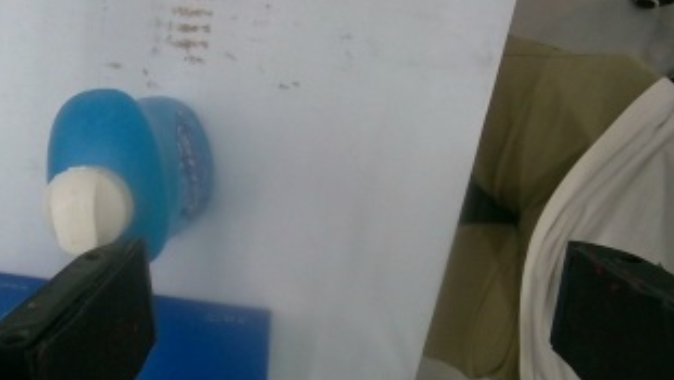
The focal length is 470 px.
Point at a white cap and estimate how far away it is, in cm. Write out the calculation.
Position in the image: (87, 207)
Edge pixels: (51, 219), (128, 190)
Size in the image = √((128 - 51)² + (219 - 190)²) = 82 px
Real size ≈ 3.0 cm
Depth = focal length · real size / size in the image = 470 · 3.0 / 82 = 17.2 cm
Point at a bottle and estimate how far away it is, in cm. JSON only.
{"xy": [161, 168], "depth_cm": 22.0}
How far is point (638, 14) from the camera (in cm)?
108.7
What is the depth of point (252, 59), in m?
0.36
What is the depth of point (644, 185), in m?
0.45
